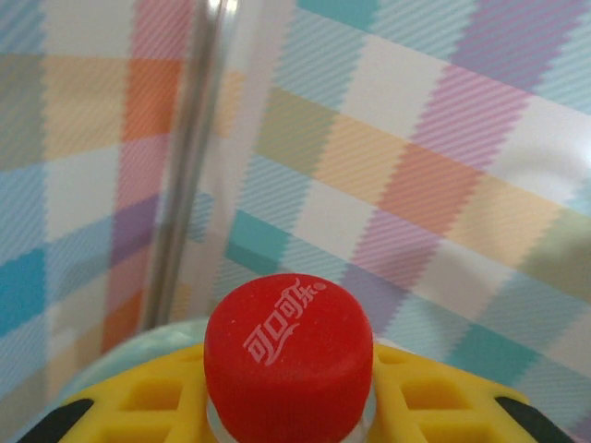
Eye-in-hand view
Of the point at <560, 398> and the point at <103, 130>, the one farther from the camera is the point at <560, 398>.
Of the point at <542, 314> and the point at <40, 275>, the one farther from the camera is the point at <542, 314>.
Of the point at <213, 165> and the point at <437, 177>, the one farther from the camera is the point at <213, 165>.
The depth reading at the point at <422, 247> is 449 mm.
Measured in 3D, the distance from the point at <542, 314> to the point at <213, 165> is 456 mm.
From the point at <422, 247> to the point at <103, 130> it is 377 mm.
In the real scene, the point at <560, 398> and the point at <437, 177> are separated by 331 mm, point to point.
